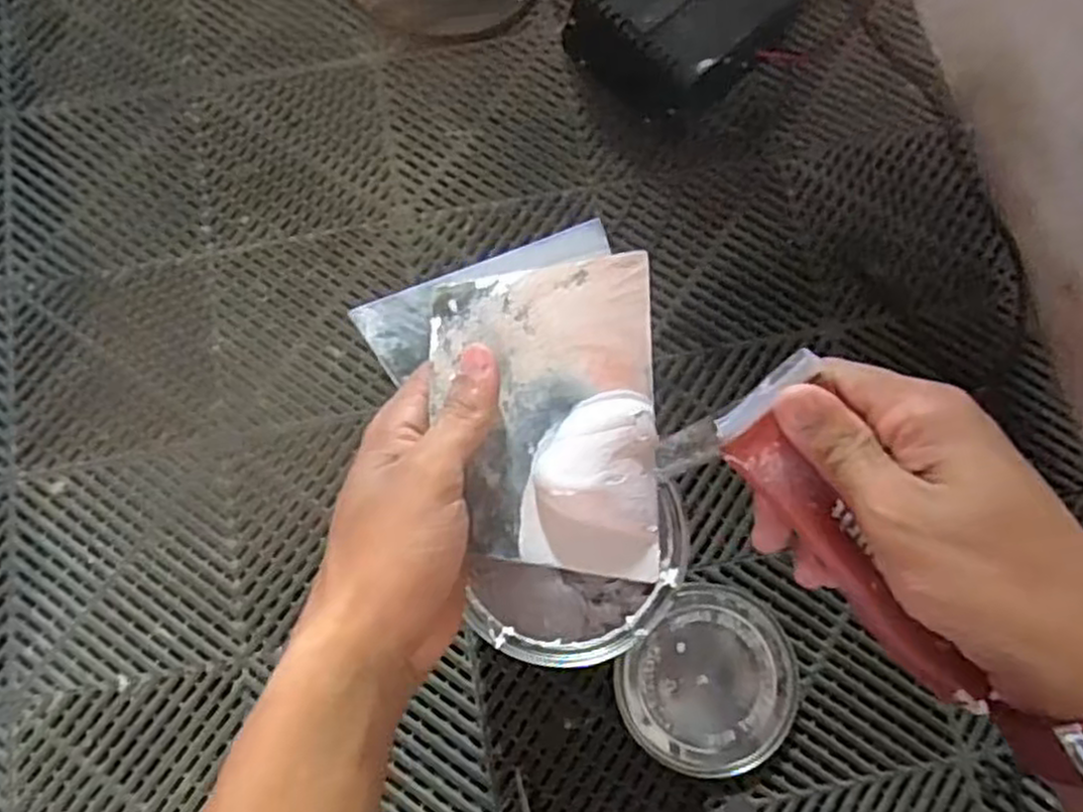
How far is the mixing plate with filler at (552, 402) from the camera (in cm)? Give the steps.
Endpoints: (585, 258), (585, 575)
True size ≈ 13.8 cm
Size in the image = 575 − 258 = 317 px
Focal length ≈ 780 px
Depth = focal length × true size ÷ size in the image = 780 × 13.8 ÷ 317 = 34.0 cm
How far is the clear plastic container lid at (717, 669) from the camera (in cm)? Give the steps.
Endpoints: (706, 583), (706, 779)
True size ≈ 17.2 cm
Size in the image = 779 − 583 = 196 px
Depth = focal length × true size ÷ size in the image = 780 × 17.2 ÷ 196 = 68.4 cm
